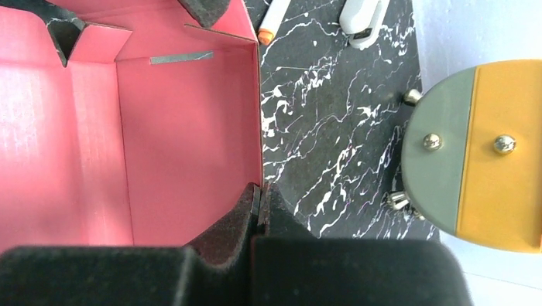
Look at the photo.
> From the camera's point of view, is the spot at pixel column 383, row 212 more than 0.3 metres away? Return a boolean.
true
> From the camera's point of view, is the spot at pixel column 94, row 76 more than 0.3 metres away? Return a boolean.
false
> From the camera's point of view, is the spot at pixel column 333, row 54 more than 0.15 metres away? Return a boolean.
true
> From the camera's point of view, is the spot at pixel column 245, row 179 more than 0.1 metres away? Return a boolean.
true
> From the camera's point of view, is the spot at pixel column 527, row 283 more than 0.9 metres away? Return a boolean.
false
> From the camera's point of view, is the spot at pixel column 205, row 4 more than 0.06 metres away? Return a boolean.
true
